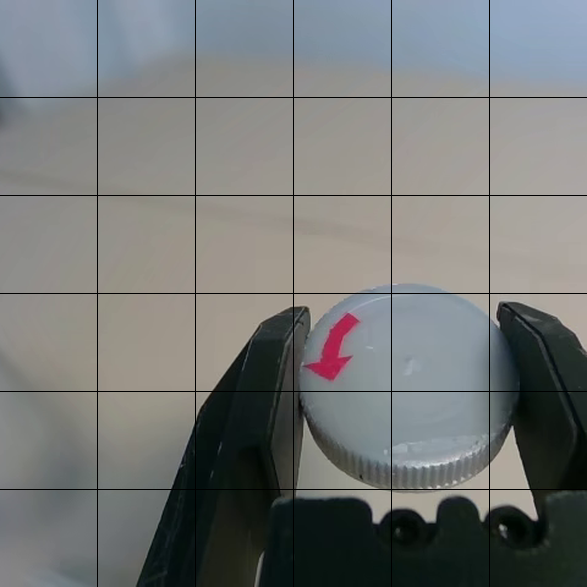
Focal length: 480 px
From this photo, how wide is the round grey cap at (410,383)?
approximately 46 millimeters
